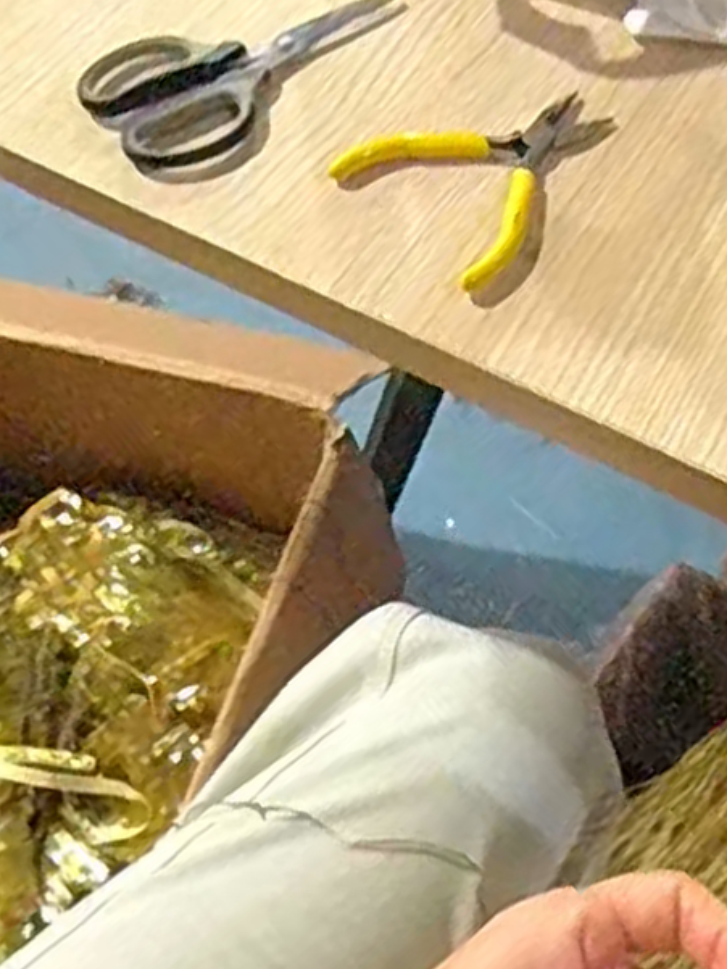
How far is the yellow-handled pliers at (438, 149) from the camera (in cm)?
46.4
